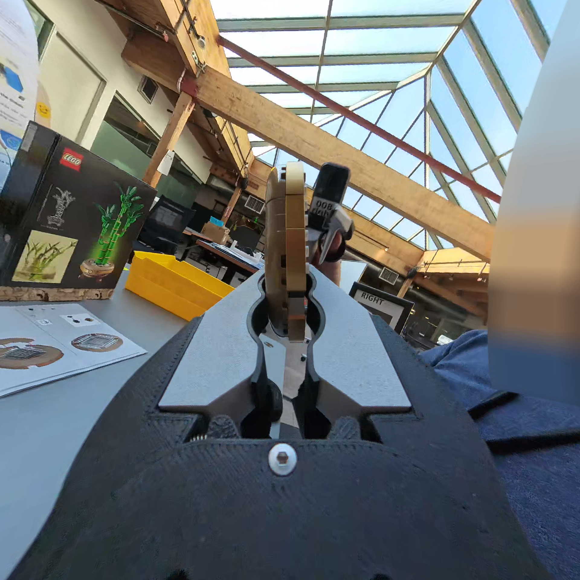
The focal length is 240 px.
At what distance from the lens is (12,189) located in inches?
13.77

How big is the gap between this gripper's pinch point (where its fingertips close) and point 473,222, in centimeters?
569.5

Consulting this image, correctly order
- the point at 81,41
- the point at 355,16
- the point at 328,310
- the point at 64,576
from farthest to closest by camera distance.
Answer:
the point at 355,16
the point at 81,41
the point at 328,310
the point at 64,576

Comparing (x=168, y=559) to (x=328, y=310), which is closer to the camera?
(x=168, y=559)

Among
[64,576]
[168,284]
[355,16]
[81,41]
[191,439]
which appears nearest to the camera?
[64,576]

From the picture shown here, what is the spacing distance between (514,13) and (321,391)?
6322mm

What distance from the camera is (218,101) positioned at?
4310mm

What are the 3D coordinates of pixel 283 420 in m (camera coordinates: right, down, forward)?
(-0.023, 0.482, 0.897)

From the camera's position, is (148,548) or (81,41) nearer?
(148,548)

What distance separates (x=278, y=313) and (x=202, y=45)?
5323mm

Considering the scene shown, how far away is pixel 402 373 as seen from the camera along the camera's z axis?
72 mm

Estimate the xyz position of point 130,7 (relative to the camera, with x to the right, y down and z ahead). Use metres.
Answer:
(-2.466, -4.369, 3.766)

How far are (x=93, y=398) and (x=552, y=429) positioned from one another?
1.493ft

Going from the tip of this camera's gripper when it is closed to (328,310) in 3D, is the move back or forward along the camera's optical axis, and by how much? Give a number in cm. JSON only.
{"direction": "back", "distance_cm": 5.5}

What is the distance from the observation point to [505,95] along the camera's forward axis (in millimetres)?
4336

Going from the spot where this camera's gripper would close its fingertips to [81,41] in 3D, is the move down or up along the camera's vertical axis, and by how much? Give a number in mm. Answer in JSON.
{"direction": "up", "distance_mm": 3666}

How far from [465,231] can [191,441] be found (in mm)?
5689

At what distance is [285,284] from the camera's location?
103 mm

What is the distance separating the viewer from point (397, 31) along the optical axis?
14.697 feet

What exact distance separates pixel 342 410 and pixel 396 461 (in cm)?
1.8

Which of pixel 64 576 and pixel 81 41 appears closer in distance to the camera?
pixel 64 576

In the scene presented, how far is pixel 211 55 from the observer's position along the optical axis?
14.186ft

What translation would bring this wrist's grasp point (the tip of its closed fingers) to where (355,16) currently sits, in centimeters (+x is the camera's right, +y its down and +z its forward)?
(115.0, -479.1, 412.2)

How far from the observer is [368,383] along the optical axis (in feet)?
0.23

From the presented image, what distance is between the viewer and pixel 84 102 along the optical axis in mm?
4112

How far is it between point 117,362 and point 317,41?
6631 millimetres

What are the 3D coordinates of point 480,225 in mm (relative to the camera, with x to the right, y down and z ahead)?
(3553, -1203, 4540)
